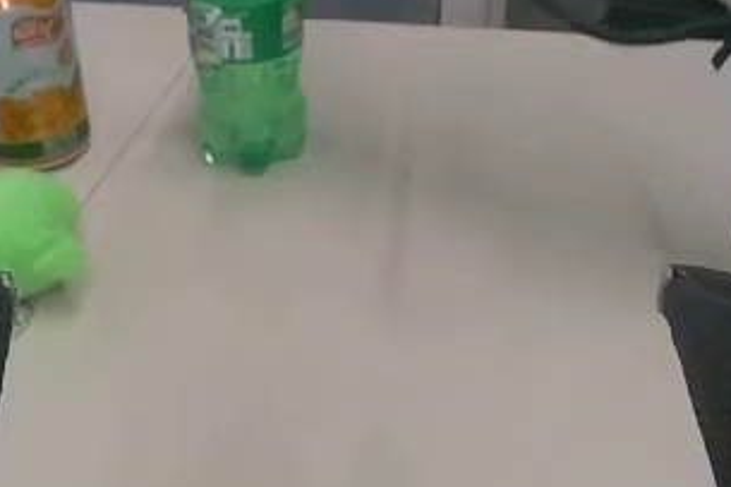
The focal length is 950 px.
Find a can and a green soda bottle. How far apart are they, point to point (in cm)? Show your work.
Can: pixel (5, 1), depth ≈ 47.7 cm
Green soda bottle: pixel (245, 5), depth ≈ 45.0 cm
Difference in the image plane ≈ 12.2 cm
Depth difference = 47.7 - 45.0 = 2.7 cm
Straight-line distance = √(difference in the image plane² + depth difference²) = √(12.2² + 2.7²) = 12.5 cm
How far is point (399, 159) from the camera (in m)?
0.519
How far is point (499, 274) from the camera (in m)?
0.433
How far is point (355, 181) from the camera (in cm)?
50.6
